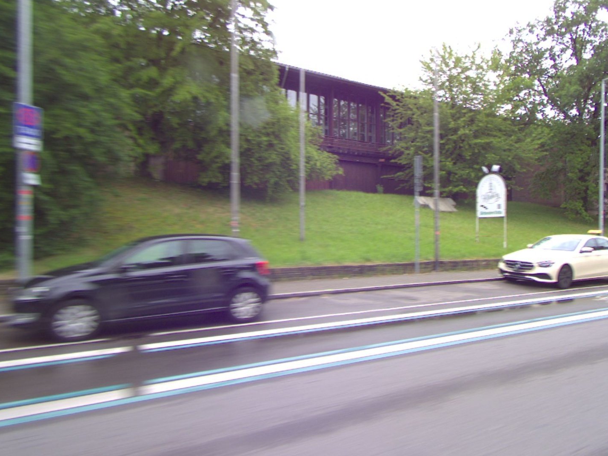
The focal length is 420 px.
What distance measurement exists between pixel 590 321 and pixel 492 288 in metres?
3.87

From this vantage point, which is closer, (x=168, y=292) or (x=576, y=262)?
(x=168, y=292)

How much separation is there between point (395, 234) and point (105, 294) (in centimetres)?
1325

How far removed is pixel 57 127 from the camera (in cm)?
932

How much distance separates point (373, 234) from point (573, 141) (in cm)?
2229

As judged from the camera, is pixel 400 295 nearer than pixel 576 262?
Yes

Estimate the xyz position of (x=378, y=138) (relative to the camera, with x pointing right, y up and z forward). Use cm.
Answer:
(766, 874, 4214)

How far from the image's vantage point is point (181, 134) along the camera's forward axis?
22.0m

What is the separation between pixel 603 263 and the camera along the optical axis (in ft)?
40.1

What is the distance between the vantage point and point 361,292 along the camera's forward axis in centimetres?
1006

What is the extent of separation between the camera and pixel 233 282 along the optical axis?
717cm

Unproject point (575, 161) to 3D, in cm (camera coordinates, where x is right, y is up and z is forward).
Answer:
(1993, 471, 2956)

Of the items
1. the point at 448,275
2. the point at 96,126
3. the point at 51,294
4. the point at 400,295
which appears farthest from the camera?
the point at 448,275

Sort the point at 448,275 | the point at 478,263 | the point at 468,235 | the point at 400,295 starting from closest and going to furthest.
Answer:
1. the point at 400,295
2. the point at 448,275
3. the point at 478,263
4. the point at 468,235

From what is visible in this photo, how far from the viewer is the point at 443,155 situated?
29.2 meters

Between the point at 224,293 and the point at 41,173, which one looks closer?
the point at 224,293

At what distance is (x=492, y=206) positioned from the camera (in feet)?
61.0

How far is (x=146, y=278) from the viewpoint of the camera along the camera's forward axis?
6.45 meters

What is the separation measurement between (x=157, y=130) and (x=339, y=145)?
18.1 m

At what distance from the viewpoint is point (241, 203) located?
19868 millimetres

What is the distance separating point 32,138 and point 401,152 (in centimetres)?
2649

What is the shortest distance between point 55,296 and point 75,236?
23.3 feet

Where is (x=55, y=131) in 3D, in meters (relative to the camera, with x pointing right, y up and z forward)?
(-5.75, 2.16, 10.06)
